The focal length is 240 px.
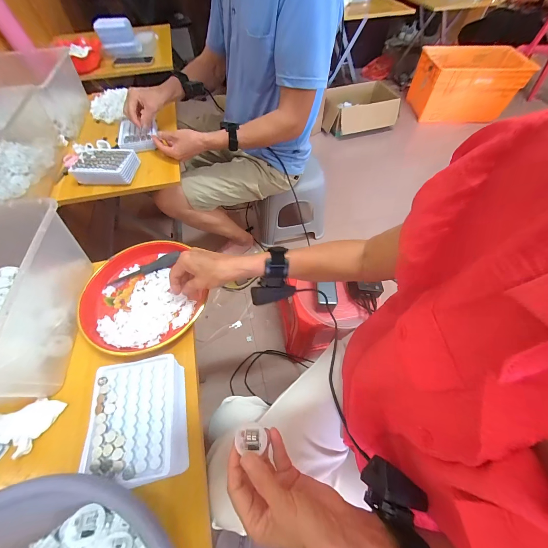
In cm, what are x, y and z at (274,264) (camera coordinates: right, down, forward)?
(0.1, -1.5, 36.0)

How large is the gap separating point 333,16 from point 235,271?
64.3cm

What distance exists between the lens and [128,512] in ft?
0.696

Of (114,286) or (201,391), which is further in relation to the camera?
(201,391)

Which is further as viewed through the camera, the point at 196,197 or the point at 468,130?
the point at 468,130

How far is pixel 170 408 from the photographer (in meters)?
0.298

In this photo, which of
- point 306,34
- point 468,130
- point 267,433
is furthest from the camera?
point 468,130

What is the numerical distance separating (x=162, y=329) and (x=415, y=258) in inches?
15.20

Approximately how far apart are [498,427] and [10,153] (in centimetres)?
101.8

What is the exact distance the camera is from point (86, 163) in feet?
1.949

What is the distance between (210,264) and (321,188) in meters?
0.754

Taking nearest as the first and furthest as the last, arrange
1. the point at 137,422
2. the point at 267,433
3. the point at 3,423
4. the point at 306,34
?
the point at 267,433 < the point at 137,422 < the point at 3,423 < the point at 306,34

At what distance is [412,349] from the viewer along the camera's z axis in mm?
242

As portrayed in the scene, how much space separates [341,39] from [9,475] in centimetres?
215.9

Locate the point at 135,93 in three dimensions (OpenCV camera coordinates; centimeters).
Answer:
(-37.1, -48.3, 64.8)

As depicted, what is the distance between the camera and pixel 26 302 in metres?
0.408

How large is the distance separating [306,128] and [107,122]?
0.621 meters

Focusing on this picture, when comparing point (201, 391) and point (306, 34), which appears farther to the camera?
point (201, 391)

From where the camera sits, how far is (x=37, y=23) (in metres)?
1.177

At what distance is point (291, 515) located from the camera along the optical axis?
0.676 feet

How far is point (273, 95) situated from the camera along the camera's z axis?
0.639 metres

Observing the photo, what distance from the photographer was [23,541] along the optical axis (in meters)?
0.259

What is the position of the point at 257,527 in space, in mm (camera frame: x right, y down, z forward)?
(-15, 227, 216)
